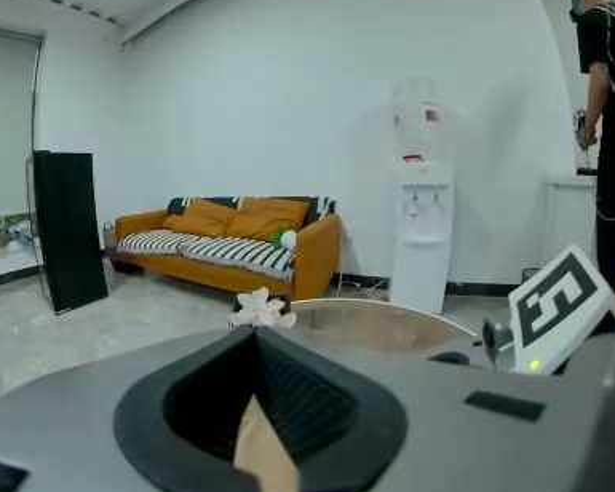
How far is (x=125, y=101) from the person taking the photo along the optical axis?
6.973 feet

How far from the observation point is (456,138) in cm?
142.2

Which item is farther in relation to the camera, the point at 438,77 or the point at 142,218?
the point at 142,218

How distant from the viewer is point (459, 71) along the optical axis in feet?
4.21

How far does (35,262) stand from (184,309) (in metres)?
1.85

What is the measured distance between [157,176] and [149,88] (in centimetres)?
107.7

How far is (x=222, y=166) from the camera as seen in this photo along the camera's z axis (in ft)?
6.46

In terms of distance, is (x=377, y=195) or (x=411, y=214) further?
(x=377, y=195)

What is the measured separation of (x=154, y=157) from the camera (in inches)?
86.49

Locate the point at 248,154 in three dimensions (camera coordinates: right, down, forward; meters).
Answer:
(-0.477, -0.767, 1.867)

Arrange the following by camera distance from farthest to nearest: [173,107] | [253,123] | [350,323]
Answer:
[173,107] > [253,123] > [350,323]

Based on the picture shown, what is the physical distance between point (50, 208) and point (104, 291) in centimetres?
73.3

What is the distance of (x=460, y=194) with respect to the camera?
1.51 metres

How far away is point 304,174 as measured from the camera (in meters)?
1.78

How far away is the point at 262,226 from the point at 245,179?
56.5 cm

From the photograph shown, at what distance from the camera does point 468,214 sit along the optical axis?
5.022 feet

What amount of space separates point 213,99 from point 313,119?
3.259 feet

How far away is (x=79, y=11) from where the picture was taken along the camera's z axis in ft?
3.75

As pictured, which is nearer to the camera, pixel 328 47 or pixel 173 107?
pixel 328 47

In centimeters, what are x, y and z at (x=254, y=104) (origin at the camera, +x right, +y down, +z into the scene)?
(-39.7, -115.9, 172.9)

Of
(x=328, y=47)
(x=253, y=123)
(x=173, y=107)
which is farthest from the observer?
(x=173, y=107)

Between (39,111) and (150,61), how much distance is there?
1.40 m

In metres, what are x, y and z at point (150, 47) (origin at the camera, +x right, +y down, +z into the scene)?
(-1.737, -2.324, 1.834)
